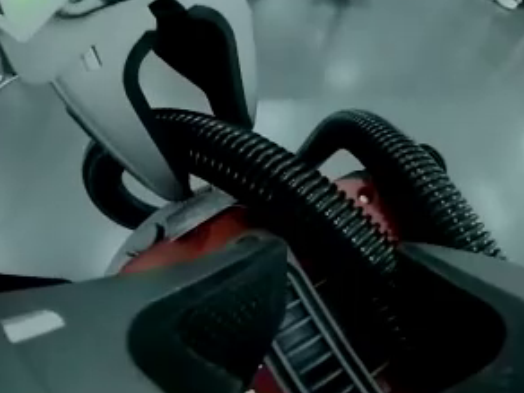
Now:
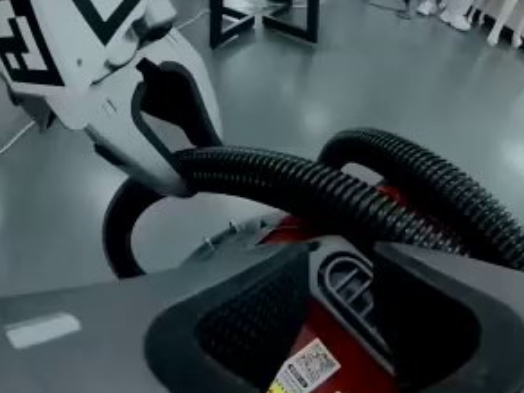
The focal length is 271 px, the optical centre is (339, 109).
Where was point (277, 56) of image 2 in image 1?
[309, 5]
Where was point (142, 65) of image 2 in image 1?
moved
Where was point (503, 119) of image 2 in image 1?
out of view
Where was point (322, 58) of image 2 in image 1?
[356, 13]
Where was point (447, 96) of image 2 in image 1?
[479, 75]
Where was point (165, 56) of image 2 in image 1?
moved
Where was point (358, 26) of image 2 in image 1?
out of view
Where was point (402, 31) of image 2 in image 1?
out of view
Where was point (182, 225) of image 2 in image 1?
hidden
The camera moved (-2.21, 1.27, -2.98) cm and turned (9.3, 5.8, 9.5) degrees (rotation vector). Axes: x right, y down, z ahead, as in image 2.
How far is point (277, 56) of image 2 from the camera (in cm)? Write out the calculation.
Same point in image 1: (309, 5)
Lens distortion: small
Without the rotation = (309, 5) rotated by (-9.3, -5.8, -9.5) degrees = (270, 60)
Parallax in x = 270 − 277 = -7 px, too small to triangulate
Depth ≈ 119.5 cm
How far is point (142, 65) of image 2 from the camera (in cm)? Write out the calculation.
Same point in image 1: it moved, so can't triangulate
Depth ≈ 16.6 cm
